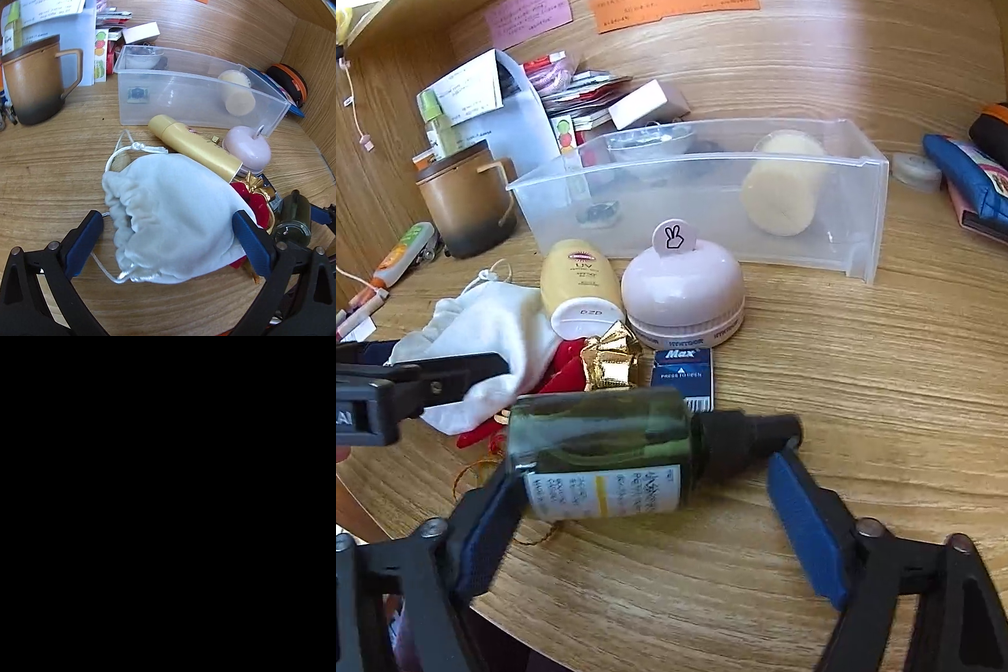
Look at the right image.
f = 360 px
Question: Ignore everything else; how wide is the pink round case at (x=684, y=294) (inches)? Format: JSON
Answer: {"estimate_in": 2.4}

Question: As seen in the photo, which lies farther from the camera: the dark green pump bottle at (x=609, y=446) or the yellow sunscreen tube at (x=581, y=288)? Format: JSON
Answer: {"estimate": "yellow sunscreen tube"}

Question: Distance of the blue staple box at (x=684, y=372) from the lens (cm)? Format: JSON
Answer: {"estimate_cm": 15.6}

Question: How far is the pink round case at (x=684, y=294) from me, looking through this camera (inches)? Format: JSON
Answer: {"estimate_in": 6.1}

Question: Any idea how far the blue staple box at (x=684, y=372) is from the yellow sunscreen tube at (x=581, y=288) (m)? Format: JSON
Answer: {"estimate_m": 0.068}

